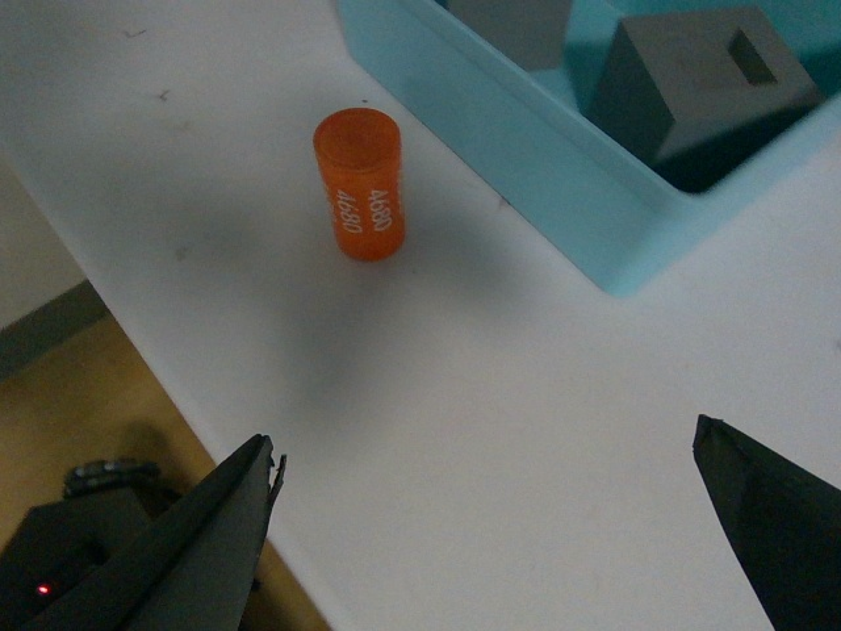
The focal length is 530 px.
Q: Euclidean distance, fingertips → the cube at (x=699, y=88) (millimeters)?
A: about 284 millimeters
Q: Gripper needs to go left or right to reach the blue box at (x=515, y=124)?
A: right
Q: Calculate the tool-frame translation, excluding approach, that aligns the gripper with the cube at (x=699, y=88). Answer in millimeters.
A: right 146 millimeters, up 37 millimeters
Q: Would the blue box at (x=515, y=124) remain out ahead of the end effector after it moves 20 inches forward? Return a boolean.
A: false
